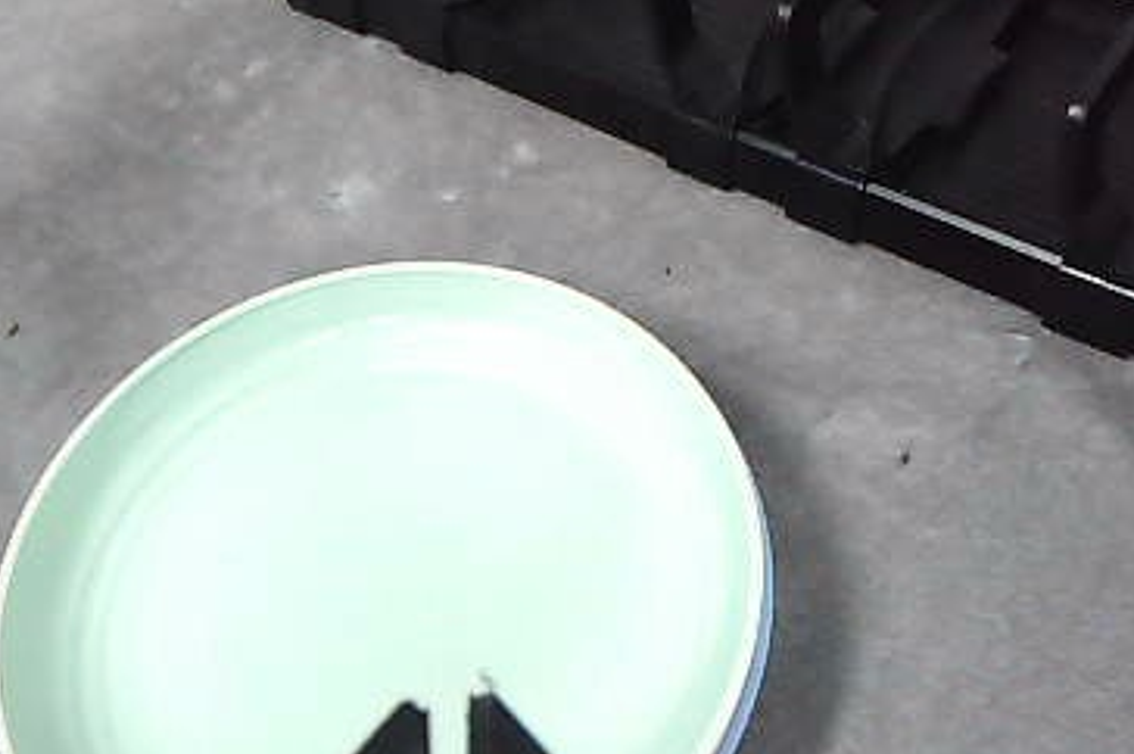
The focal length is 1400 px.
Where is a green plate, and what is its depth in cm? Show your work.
Location: (428, 484)
Edges: (4, 558), (760, 661)
Size in the image = sqrt((760 - 4)**2 + (661 - 558)**2) = 763 px
Actual size ~ 20.7 cm
Distance from the camera = focal length * actual size / size in the image = 1400 * 20.7 / 763 = 38.0 cm
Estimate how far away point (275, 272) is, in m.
0.478
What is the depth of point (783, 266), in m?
0.426
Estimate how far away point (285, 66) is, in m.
0.532
